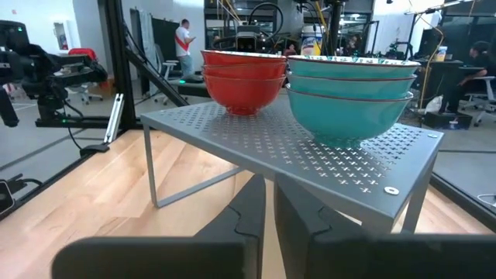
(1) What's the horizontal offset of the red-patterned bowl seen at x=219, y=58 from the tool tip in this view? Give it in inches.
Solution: 1.7 inches left
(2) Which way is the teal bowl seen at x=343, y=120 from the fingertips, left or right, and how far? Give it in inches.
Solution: 2.8 inches right
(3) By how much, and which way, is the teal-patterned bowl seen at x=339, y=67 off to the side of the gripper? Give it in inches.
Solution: 2.4 inches right
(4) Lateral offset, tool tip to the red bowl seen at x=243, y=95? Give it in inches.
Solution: 0.5 inches left
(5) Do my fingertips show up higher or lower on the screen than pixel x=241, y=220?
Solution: higher
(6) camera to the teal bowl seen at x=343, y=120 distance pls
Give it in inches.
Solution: 8.2 inches
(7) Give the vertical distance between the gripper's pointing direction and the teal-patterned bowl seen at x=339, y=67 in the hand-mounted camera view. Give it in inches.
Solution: 1.6 inches up
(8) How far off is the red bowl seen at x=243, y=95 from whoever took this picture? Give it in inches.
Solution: 12.5 inches
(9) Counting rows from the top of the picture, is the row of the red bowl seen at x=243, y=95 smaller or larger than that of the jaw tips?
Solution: smaller
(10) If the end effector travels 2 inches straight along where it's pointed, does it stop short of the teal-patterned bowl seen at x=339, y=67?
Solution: yes
